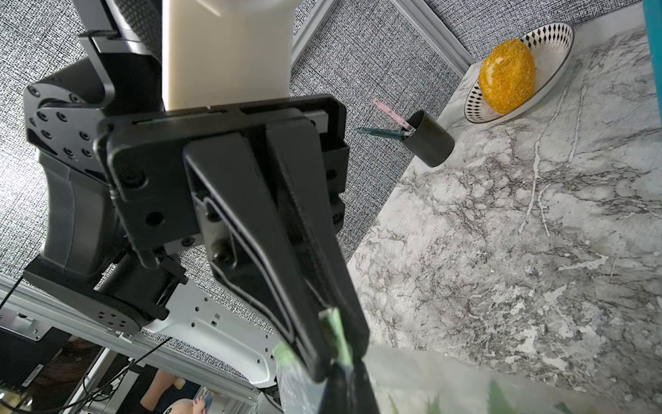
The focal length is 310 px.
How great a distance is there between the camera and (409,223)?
0.669 meters

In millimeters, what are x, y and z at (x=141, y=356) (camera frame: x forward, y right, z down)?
(761, -449, 333)

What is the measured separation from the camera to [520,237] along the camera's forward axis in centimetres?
41.3

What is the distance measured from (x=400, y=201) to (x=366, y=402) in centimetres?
70.4

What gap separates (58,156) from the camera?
0.710 ft

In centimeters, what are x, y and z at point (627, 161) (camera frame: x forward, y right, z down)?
(34.2, 35.4, -5.1)

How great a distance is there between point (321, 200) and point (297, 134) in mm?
28

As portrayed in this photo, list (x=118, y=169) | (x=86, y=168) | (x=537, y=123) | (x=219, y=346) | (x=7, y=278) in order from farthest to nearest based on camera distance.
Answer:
1. (x=7, y=278)
2. (x=537, y=123)
3. (x=219, y=346)
4. (x=86, y=168)
5. (x=118, y=169)

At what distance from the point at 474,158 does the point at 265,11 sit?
0.590 meters

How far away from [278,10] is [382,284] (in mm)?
599

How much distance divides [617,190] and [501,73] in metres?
0.282

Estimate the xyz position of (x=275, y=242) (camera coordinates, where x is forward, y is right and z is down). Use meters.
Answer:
(0.097, -0.017, 0.010)

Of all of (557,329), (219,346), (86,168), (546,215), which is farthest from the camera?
(219,346)

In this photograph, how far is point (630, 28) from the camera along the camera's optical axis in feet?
1.421

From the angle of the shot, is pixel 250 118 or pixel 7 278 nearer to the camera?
pixel 250 118

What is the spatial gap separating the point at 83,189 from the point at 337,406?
259mm

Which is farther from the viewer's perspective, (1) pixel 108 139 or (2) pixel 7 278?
(2) pixel 7 278

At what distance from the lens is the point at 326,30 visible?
2.540 feet

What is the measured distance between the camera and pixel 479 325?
39.8cm

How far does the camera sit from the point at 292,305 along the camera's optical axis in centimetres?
9.0

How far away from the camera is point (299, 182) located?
0.111 m

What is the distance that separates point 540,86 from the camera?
520 millimetres

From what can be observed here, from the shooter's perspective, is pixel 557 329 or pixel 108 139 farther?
pixel 557 329
